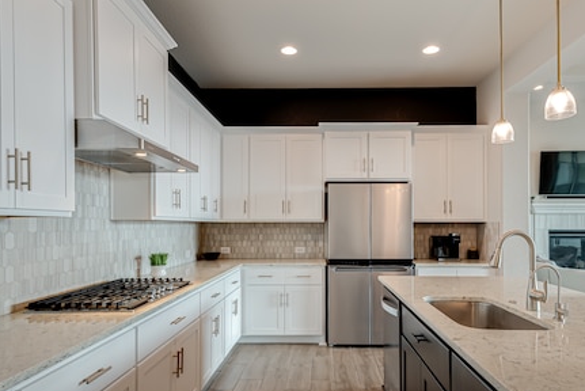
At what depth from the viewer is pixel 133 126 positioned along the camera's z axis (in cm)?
215

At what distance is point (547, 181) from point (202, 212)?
4776 mm

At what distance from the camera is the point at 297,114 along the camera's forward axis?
15.5 feet

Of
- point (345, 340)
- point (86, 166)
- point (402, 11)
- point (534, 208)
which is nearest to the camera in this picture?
point (86, 166)

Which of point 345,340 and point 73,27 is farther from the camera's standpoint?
point 345,340

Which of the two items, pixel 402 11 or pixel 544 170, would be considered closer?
pixel 402 11

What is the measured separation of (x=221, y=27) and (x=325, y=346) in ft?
10.7

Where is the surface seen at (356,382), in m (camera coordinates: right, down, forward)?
(0.54, 1.58, 3.07)

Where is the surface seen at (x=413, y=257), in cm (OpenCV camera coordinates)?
(140, 72, 423)

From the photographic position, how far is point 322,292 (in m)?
4.11

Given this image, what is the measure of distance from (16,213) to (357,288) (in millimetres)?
3188

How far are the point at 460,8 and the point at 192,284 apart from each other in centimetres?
287

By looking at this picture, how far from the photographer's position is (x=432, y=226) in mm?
4577

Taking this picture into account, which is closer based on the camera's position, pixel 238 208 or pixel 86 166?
pixel 86 166

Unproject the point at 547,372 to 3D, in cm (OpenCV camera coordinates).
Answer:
(69, 48, 94)

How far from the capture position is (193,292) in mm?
2576

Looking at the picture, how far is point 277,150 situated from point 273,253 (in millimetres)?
1267

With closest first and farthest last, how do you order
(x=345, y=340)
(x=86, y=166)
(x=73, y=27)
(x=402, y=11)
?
(x=73, y=27) < (x=86, y=166) < (x=402, y=11) < (x=345, y=340)

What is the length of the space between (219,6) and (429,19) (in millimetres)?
1654

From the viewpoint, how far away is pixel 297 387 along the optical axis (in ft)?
9.80

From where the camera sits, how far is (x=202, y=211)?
388cm

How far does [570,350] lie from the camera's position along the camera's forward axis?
3.61 feet

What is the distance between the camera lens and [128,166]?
265cm
